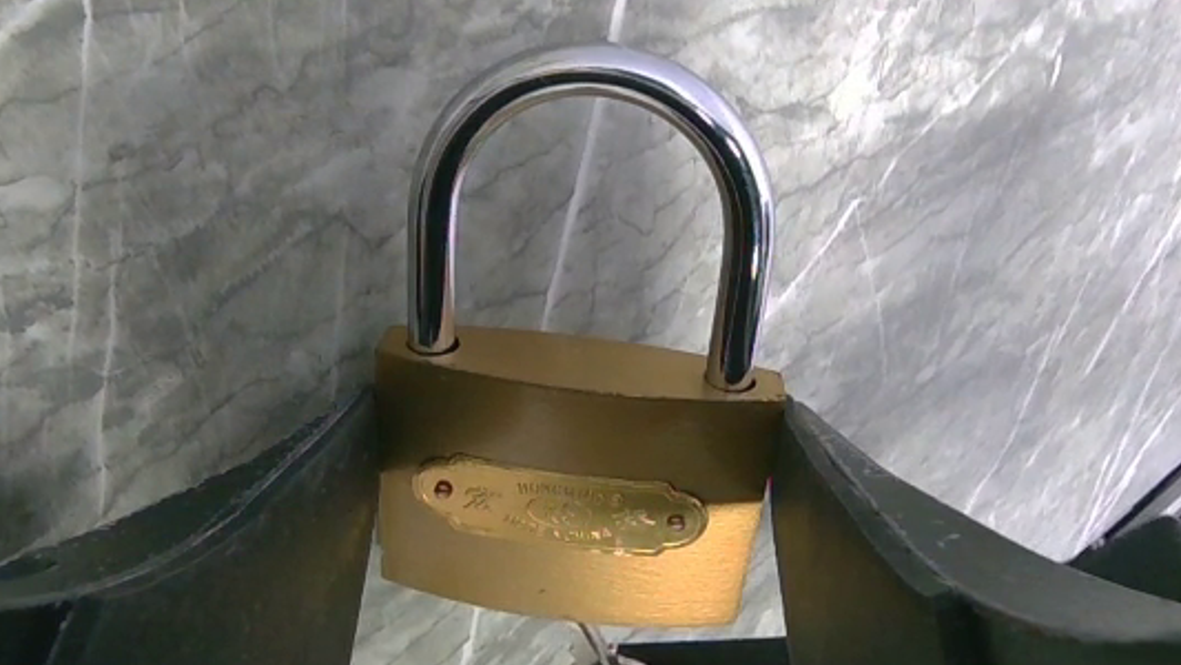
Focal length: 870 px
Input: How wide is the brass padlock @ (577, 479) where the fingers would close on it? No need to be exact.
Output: 6 centimeters.
